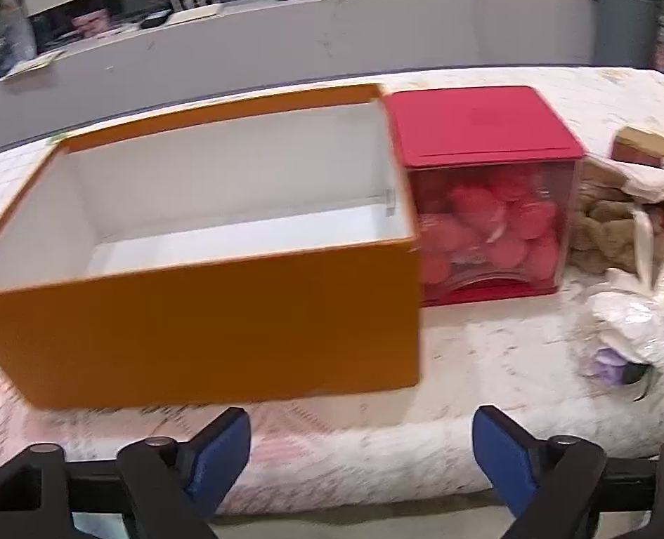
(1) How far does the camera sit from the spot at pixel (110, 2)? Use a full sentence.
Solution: The distance between the lens and the spot at pixel (110, 2) is 76.4 inches.
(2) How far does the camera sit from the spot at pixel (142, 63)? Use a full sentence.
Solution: The distance between the lens and the spot at pixel (142, 63) is 74.3 inches.
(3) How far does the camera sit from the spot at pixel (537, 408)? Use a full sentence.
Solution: The distance between the lens and the spot at pixel (537, 408) is 12.7 inches.
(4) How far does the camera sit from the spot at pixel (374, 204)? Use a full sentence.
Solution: The distance between the lens and the spot at pixel (374, 204) is 19.9 inches.
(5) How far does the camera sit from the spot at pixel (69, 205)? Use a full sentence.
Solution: The distance between the lens and the spot at pixel (69, 205) is 18.0 inches.
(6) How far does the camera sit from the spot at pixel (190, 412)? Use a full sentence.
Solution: The distance between the lens and the spot at pixel (190, 412) is 13.9 inches.
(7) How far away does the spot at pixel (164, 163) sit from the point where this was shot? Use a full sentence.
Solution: Along the camera's viewing axis, the spot at pixel (164, 163) is 18.9 inches out.
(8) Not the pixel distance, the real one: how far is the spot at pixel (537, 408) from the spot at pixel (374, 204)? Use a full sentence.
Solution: The vector from the spot at pixel (537, 408) to the spot at pixel (374, 204) has a length of 10.2 inches.
